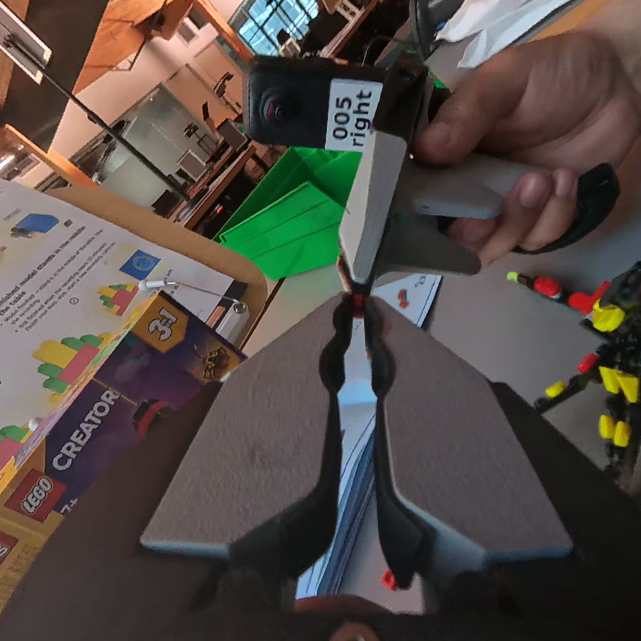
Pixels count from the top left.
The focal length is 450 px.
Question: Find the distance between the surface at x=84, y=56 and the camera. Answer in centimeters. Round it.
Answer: 506 cm.

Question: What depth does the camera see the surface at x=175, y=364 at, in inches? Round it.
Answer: 12 in.

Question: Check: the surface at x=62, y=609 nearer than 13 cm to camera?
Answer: Yes.

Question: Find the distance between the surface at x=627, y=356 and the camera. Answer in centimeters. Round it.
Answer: 15 cm.

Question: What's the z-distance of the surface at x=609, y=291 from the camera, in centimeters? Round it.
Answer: 16 cm.

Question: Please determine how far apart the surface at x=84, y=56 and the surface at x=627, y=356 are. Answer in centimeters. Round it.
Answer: 617 cm.

